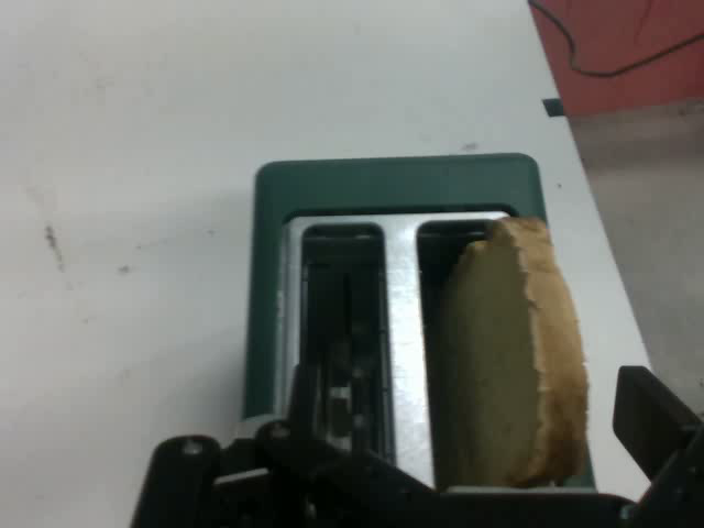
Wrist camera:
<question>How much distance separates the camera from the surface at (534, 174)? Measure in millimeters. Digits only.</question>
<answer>276</answer>
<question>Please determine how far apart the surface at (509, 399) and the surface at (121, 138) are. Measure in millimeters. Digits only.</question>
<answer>406</answer>
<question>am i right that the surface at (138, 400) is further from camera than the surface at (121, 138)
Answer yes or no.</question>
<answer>No.</answer>
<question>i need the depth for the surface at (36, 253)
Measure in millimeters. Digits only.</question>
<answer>473</answer>
